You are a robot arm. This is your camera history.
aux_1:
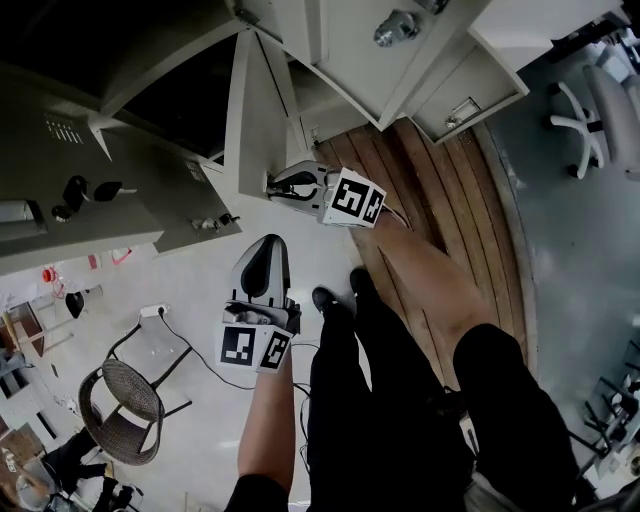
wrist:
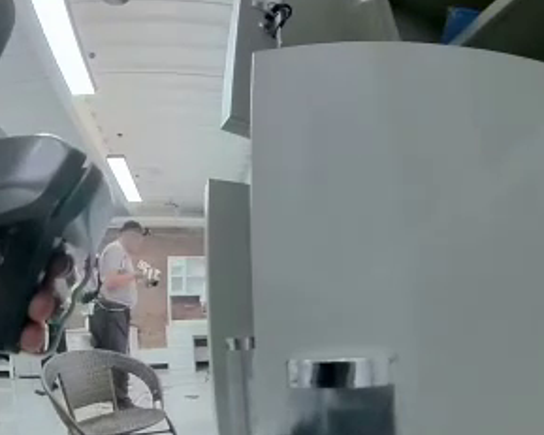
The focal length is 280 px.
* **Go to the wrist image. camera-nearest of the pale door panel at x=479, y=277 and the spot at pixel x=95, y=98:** the pale door panel at x=479, y=277
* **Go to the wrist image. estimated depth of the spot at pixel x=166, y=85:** 106 inches
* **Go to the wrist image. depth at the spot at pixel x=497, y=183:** 4 inches
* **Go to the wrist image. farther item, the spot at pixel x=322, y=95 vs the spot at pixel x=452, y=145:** the spot at pixel x=322, y=95
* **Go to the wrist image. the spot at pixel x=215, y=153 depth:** 152 inches
